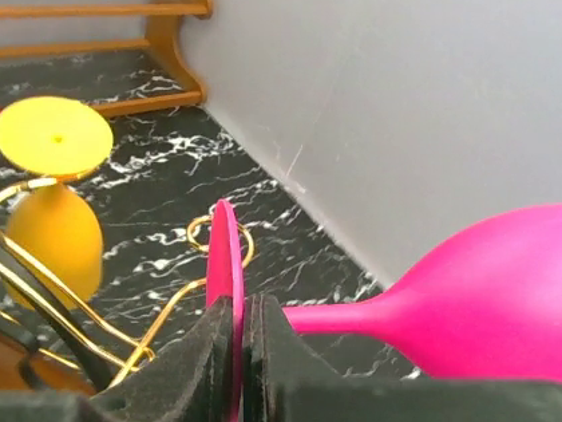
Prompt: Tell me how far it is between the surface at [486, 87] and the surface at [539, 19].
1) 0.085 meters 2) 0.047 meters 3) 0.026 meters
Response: 1

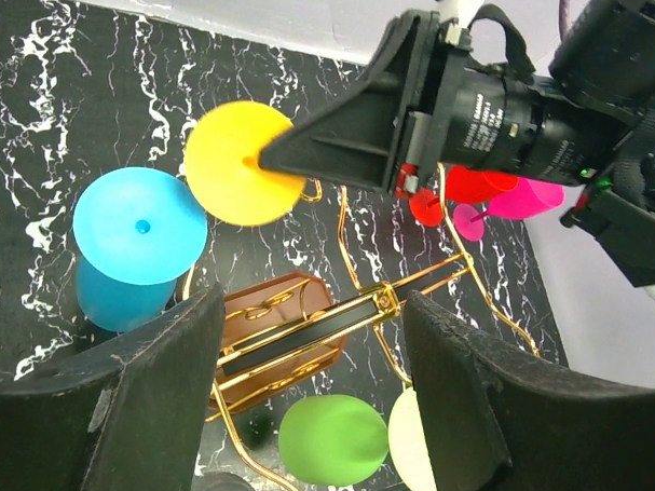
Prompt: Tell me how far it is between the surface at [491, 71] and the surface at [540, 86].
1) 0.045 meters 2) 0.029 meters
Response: 2

